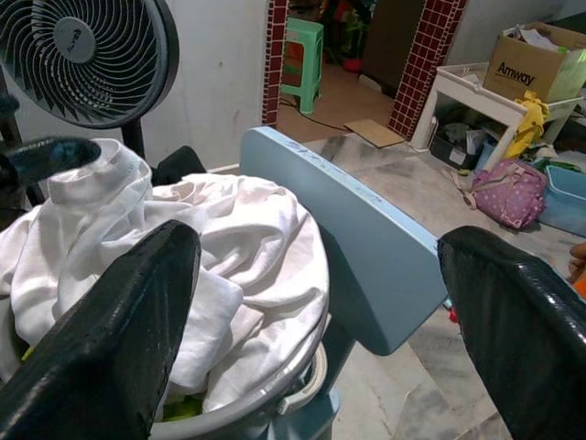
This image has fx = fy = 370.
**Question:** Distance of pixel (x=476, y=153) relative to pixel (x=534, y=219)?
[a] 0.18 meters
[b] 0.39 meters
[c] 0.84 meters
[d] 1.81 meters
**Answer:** b

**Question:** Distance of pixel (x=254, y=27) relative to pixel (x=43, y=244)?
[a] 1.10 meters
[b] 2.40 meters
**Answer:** a

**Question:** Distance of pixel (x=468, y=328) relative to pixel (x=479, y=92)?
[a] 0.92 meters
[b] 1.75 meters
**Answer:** b

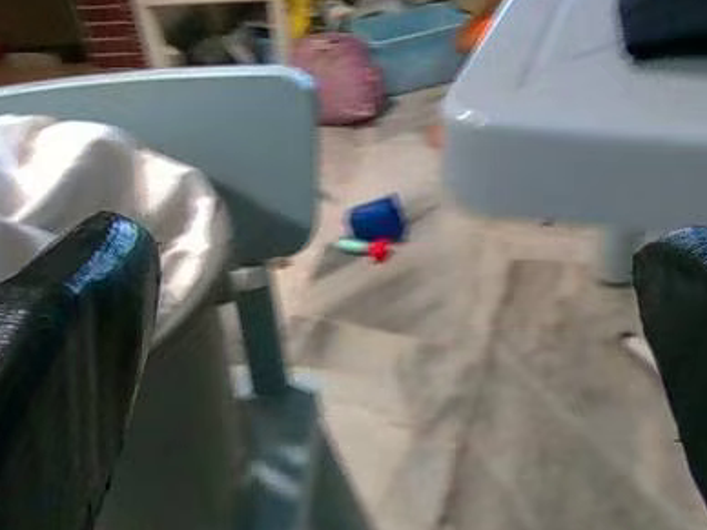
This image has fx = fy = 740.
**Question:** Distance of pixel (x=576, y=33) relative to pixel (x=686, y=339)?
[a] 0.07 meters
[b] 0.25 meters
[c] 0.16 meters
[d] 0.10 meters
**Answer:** b

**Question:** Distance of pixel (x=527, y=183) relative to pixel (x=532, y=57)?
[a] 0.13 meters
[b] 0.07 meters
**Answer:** b

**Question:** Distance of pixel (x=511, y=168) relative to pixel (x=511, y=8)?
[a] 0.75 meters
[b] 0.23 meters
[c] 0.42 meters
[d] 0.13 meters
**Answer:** d

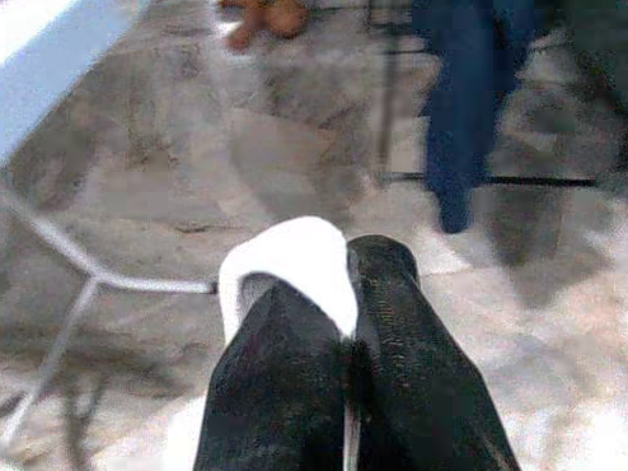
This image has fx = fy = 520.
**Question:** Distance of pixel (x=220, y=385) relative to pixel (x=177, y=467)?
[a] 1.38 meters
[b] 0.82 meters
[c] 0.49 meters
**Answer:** b

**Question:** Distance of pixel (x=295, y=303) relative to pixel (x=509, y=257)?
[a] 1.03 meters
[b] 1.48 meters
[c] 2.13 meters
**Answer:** a

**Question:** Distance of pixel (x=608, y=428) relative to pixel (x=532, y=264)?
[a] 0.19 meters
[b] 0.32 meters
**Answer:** b

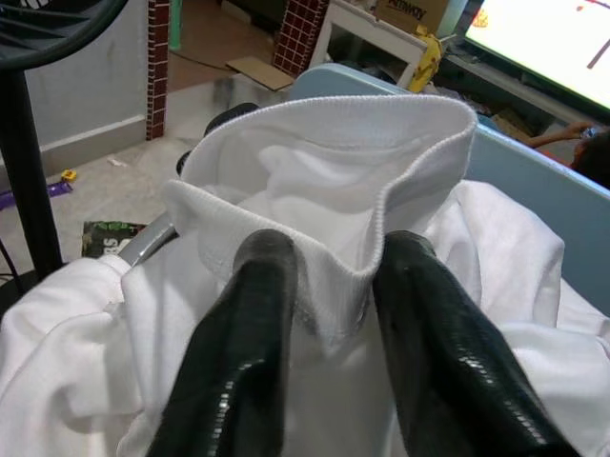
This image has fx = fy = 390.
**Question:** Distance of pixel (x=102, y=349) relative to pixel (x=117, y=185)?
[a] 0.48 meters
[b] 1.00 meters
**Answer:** b

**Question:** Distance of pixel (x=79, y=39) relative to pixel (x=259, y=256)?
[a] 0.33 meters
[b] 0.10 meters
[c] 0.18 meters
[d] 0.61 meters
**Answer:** a

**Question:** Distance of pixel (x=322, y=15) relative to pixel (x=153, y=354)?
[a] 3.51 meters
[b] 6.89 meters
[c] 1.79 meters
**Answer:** c

